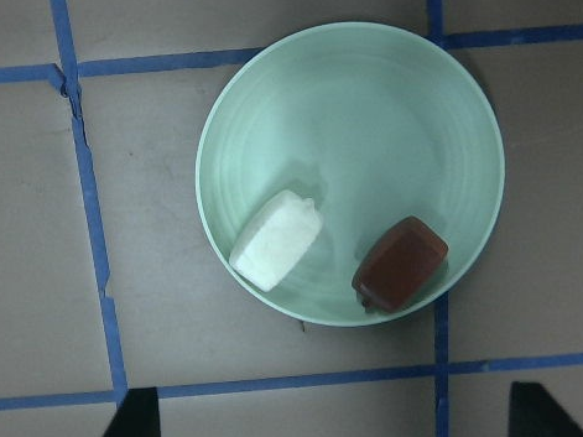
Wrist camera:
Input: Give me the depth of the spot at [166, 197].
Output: 39.5 centimeters
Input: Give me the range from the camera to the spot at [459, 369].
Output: 44.4 centimeters
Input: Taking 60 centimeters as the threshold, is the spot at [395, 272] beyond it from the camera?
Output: no
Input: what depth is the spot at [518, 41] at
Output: 36.8 centimeters
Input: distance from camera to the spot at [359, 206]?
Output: 39.7 centimeters
